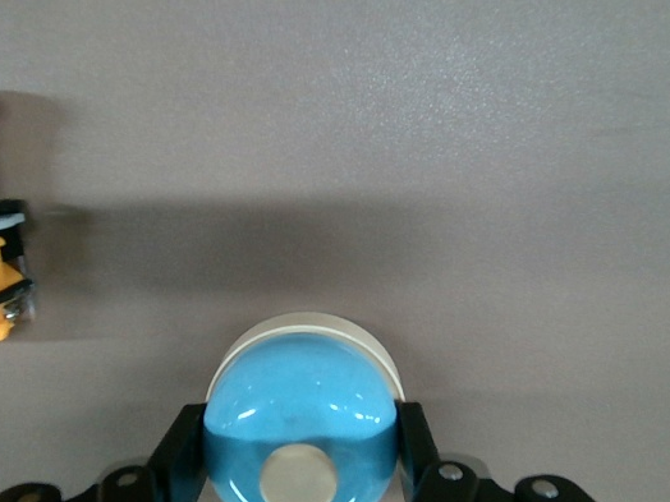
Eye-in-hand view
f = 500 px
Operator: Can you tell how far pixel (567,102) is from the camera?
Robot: 146 mm
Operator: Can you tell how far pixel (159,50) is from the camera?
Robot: 145 mm
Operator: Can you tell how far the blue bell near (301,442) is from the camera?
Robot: 128 mm
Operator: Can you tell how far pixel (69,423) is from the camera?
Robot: 165 mm
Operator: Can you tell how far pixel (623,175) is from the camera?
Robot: 149 mm
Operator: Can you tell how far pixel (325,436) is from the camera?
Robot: 128 mm
